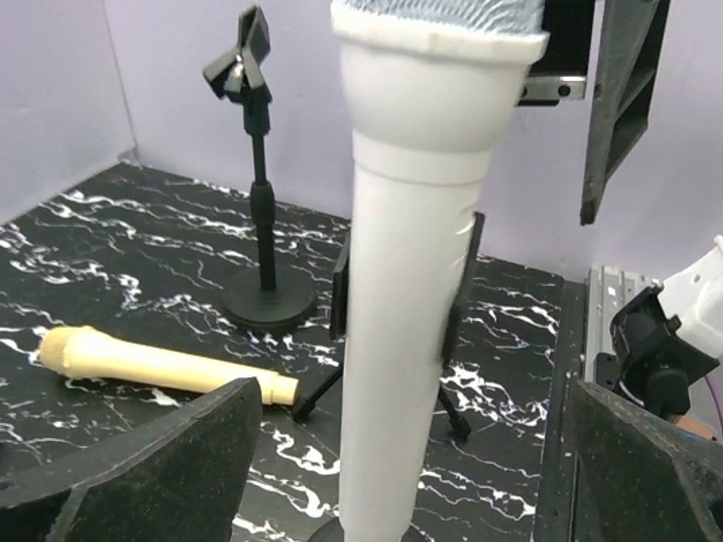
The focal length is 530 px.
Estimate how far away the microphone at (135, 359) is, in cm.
47.3
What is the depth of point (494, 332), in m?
0.630
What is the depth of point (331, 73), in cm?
68.0
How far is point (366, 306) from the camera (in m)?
0.167
